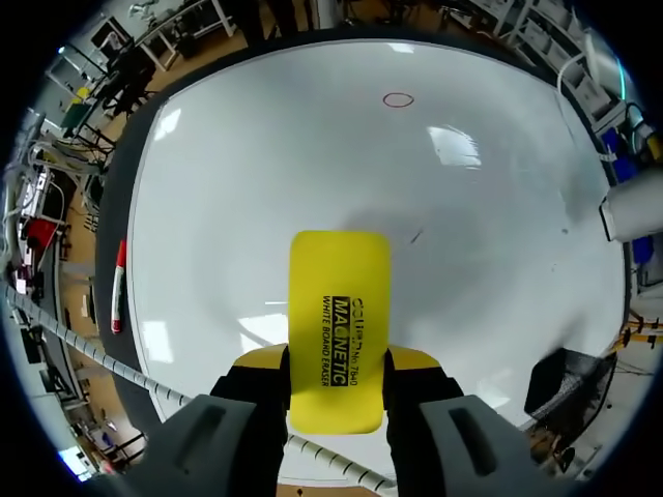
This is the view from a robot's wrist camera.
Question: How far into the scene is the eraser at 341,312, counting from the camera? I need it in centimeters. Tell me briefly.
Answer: Somewhere near 9.3 cm.

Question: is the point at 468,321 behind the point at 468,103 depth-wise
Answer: No.

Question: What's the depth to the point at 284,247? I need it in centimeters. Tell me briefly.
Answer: The depth is 17.7 cm.

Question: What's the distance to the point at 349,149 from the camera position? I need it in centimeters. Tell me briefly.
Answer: Maybe 18.3 cm.

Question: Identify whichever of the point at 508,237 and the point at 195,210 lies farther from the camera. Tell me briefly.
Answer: The point at 195,210 is deeper.

